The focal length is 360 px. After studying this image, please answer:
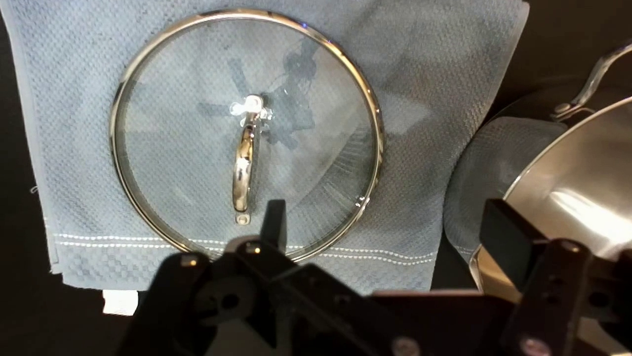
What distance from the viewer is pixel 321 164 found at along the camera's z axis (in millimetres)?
355

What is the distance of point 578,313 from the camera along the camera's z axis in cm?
8.2

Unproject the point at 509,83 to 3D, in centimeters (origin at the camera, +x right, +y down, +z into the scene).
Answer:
(17.8, -8.9, 33.8)

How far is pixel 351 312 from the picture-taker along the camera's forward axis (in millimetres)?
80

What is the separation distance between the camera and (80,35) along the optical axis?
0.304m

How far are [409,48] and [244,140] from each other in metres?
0.166

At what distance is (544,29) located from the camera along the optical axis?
325 millimetres

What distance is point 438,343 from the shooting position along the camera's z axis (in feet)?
0.262

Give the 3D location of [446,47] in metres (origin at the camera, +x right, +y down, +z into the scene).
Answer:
(0.113, -0.117, 0.321)

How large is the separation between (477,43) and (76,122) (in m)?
0.367

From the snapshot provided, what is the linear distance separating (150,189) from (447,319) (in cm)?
33.4

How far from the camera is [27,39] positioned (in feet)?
0.991

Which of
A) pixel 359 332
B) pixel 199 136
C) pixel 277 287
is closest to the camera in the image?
pixel 359 332

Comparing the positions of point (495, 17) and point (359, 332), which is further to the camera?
point (495, 17)

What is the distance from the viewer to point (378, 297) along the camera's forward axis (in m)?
0.096

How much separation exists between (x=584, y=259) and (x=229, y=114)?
0.946 ft

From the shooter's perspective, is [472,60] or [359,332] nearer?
[359,332]

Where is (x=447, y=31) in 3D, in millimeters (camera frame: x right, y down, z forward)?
(113, -129, 317)

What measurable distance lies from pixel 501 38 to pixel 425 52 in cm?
6.7

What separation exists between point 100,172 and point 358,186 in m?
0.249

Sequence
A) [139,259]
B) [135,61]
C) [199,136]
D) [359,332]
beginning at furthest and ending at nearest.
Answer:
[139,259], [199,136], [135,61], [359,332]

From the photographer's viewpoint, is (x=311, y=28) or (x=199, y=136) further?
(x=199, y=136)

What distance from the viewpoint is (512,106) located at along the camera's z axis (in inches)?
13.41
